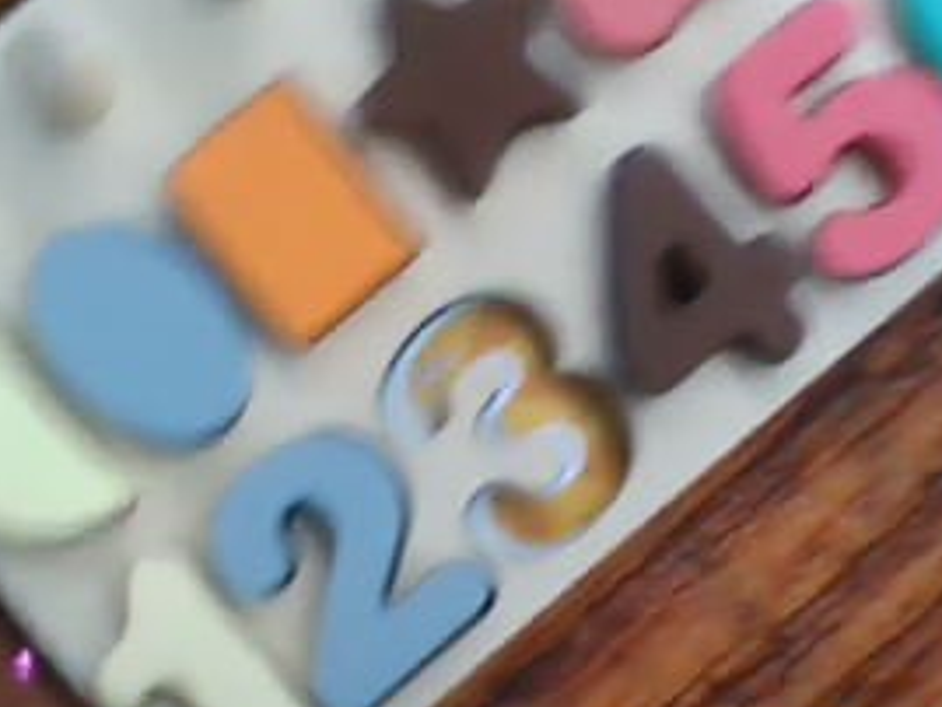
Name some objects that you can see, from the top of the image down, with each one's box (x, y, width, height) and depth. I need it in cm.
- orange square block: [168, 84, 252, 262], 27.9 cm
- blue oval block: [25, 224, 231, 228], 28.0 cm

